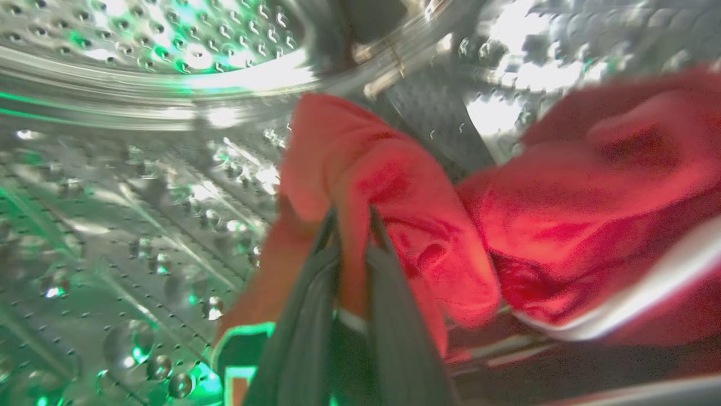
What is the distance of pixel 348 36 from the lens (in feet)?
0.870

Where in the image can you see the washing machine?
(112,186)

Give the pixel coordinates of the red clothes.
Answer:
[406, 186]
